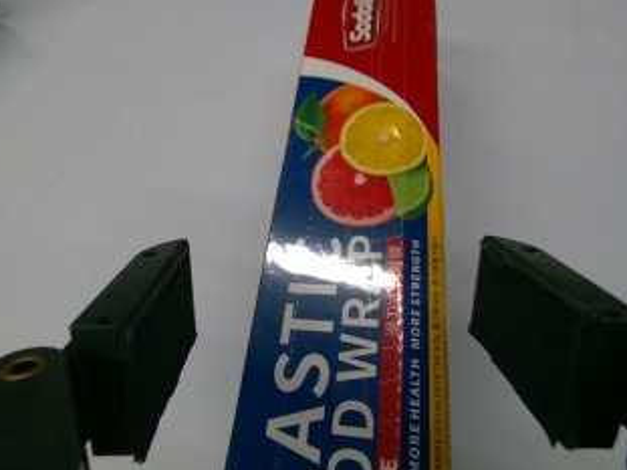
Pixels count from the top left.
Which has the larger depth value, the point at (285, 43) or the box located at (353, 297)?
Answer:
the point at (285, 43)
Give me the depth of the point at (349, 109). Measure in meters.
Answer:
0.154m
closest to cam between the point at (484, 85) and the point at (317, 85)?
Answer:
the point at (317, 85)
